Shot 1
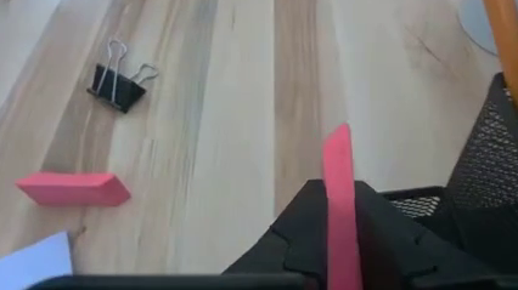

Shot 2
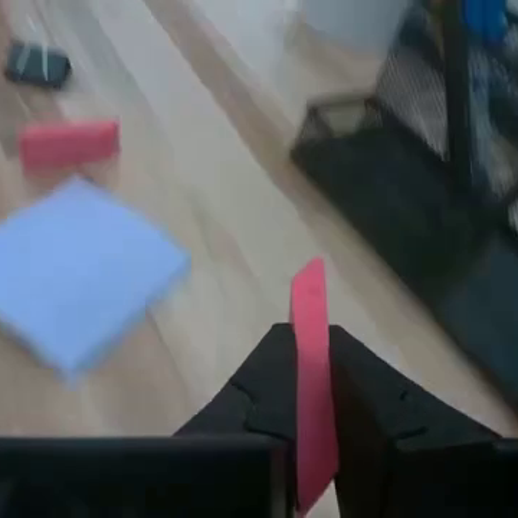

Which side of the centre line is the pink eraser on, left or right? left
